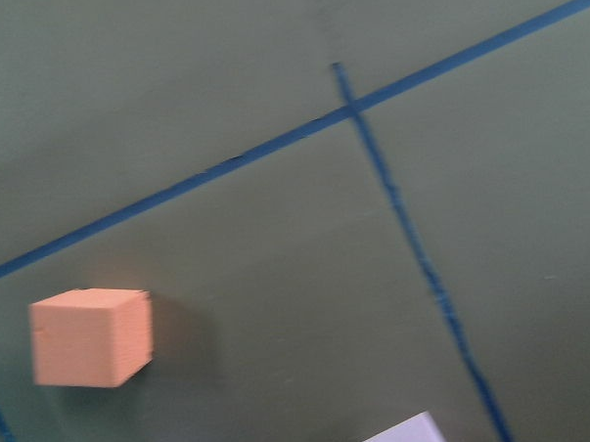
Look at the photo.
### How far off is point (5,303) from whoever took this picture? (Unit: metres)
It's about 0.40 metres away.

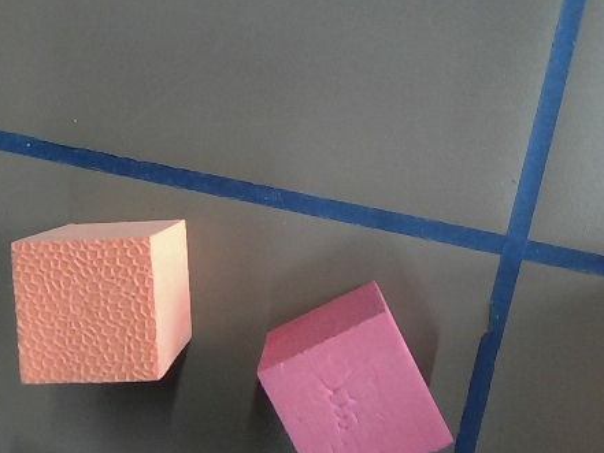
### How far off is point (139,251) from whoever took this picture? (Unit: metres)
It's about 0.25 metres away.

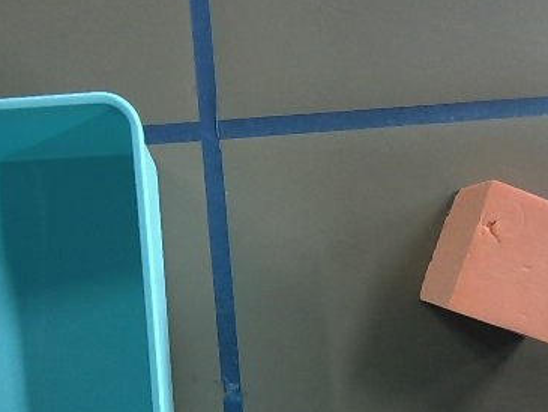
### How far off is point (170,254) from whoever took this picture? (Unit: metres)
It's about 0.36 metres away.

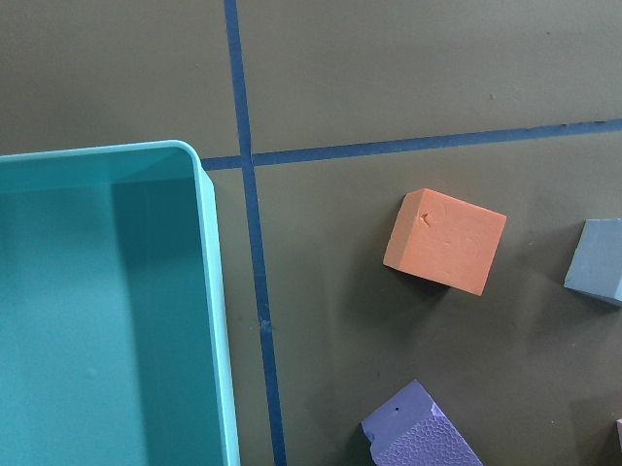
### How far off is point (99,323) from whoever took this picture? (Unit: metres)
It's about 0.36 metres away.

